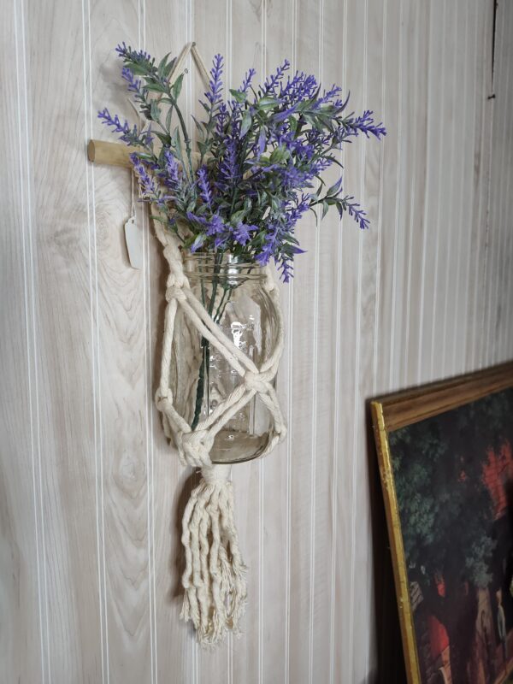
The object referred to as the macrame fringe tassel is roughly 6.0 inches long.
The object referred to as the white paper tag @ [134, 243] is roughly 1.6 inches long.
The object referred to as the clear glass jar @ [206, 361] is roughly 6.6 inches long.
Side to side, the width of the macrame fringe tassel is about 1.8 inches.
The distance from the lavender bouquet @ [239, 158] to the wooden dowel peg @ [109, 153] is 4.0 inches.
